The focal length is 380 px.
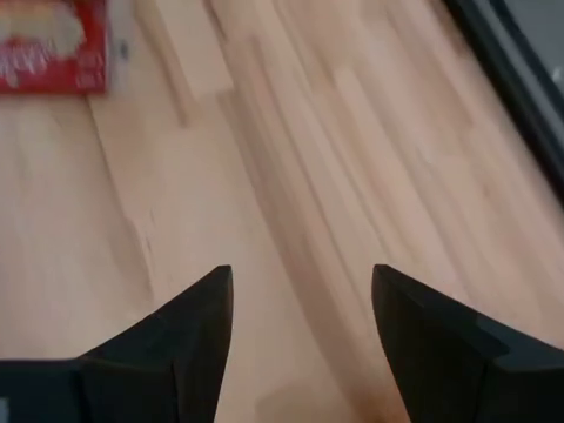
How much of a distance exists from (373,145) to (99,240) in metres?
0.27

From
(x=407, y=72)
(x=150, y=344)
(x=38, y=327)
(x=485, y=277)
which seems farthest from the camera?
(x=407, y=72)

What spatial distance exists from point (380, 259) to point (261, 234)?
0.360 feet

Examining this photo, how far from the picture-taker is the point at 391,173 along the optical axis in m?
0.37

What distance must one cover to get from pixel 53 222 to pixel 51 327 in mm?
87

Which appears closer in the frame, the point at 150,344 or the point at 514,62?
the point at 150,344

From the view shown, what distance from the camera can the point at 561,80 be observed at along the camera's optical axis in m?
0.42

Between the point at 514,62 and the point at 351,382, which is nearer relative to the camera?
the point at 351,382

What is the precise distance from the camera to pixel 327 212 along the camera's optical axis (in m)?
0.35

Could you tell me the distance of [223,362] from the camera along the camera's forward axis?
3.57 inches

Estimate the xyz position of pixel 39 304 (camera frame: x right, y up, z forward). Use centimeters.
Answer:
(-19.7, -7.6, 30.1)

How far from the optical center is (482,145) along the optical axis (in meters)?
0.39

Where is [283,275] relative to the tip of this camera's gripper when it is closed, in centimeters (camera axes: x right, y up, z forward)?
(-0.6, -3.6, 22.3)

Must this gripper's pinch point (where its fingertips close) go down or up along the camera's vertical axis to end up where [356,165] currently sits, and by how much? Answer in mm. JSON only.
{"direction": "up", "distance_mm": 64}

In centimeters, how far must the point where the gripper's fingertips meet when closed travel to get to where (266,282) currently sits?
22.4

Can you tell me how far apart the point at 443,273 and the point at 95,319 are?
30.5 centimetres

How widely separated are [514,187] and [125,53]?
1.339 ft

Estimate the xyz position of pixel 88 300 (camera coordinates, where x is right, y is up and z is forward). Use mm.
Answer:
(-159, -73, 307)

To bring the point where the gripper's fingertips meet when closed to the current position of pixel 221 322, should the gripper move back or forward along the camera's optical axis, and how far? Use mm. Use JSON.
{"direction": "back", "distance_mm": 22}

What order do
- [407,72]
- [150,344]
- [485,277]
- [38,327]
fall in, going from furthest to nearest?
[407,72] → [485,277] → [38,327] → [150,344]

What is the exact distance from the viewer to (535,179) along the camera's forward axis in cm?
39.1

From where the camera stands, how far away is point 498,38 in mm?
416

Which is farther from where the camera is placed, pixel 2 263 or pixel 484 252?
pixel 484 252

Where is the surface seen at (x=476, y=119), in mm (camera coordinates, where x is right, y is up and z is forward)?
(201, 96, 400)

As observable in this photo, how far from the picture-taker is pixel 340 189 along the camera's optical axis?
0.36 metres

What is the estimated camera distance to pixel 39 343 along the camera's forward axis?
0.29m

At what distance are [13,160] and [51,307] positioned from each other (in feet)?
0.45
